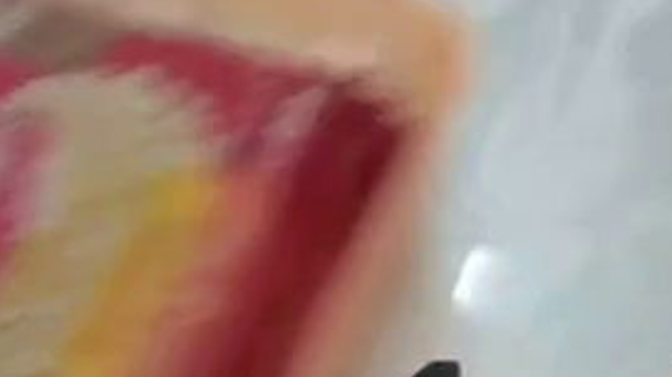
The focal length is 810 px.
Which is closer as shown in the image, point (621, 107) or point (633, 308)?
point (633, 308)

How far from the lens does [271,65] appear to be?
0.620ft

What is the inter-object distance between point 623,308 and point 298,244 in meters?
0.109

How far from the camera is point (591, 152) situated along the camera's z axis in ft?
0.842

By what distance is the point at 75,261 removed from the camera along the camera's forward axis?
159 mm

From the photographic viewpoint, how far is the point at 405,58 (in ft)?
0.724

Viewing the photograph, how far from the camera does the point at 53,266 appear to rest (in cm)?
15.8

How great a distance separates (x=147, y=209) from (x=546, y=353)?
0.371 feet

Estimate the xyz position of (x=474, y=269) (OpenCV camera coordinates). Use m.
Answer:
(0.041, 0.024, 0.233)

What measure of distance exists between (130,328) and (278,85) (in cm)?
6.4

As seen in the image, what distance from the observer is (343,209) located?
0.563 feet

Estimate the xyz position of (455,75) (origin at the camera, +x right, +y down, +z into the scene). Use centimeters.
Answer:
(3.1, -2.9, 21.1)

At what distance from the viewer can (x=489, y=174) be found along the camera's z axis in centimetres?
25.4

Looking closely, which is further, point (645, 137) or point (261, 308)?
point (645, 137)

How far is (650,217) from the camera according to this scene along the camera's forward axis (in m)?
0.240

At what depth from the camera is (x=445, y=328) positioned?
22.2 centimetres

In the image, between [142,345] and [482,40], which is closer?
[142,345]

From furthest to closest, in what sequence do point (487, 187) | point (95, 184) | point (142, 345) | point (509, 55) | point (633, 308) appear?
point (509, 55), point (487, 187), point (633, 308), point (95, 184), point (142, 345)

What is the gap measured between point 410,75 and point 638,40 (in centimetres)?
11.4

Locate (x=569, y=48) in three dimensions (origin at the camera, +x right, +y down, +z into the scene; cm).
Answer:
(8.4, -5.1, 28.5)

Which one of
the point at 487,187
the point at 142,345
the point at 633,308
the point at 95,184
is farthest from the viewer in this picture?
the point at 487,187

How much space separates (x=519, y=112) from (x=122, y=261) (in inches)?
6.05

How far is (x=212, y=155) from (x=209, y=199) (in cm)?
1.1
